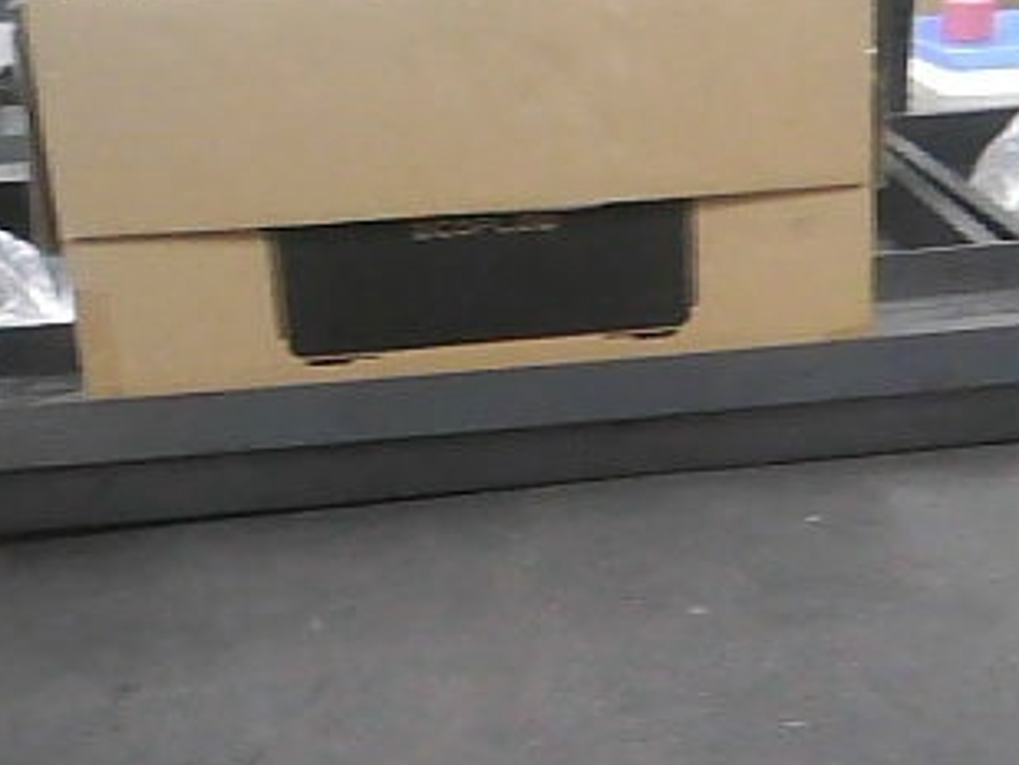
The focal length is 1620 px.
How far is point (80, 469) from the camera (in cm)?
93.0
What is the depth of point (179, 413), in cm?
91.7
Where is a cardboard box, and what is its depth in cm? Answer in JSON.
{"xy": [568, 156], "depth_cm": 91.1}
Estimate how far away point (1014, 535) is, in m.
0.899
